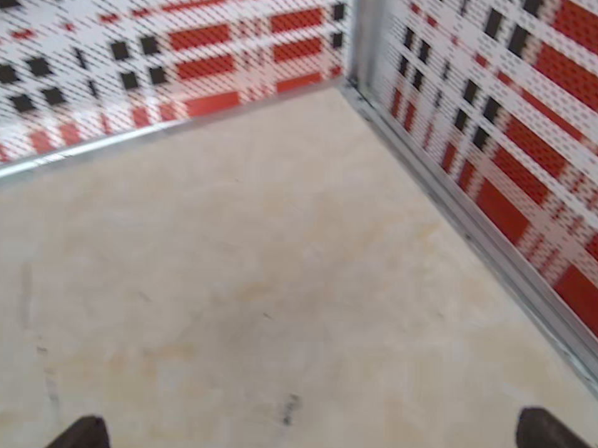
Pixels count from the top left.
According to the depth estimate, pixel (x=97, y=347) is 33.1 cm from the camera.
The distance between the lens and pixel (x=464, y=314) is 35.4 cm.
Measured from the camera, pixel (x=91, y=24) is 41.9 cm away.
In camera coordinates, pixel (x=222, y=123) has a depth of 49.6 cm.
